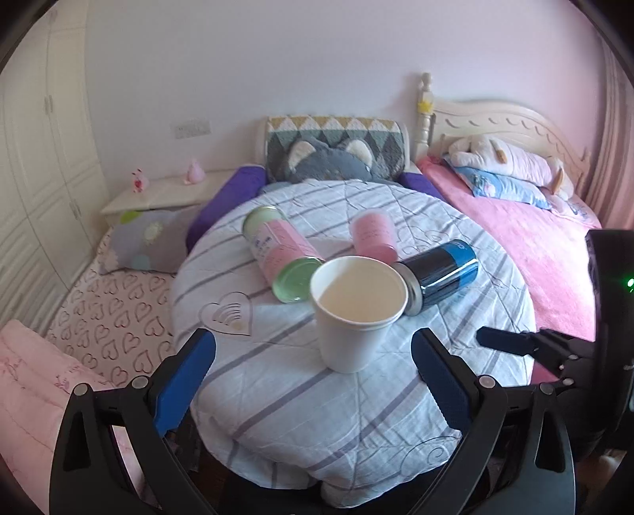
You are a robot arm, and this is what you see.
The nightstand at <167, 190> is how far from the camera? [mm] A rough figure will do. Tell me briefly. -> The scene depth at the nightstand at <167, 190> is 1193 millimetres.
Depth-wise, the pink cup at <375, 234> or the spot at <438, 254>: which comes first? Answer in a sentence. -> Checking the pink cup at <375, 234> against the spot at <438, 254>, the one with less depth is the spot at <438, 254>.
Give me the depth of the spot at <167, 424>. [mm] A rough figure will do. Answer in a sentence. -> In camera coordinates, the spot at <167, 424> has a depth of 59 millimetres.
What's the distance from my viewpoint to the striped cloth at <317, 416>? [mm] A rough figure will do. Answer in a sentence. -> Looking through the camera, the striped cloth at <317, 416> is about 179 millimetres away.
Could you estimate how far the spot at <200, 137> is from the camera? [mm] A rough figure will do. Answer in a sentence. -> The spot at <200, 137> has a depth from the camera of 1205 millimetres.
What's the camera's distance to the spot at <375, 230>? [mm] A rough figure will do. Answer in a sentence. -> The image puts the spot at <375, 230> at a depth of 304 millimetres.
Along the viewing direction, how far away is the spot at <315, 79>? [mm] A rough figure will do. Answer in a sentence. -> Along the camera's viewing axis, the spot at <315, 79> is 987 millimetres out.
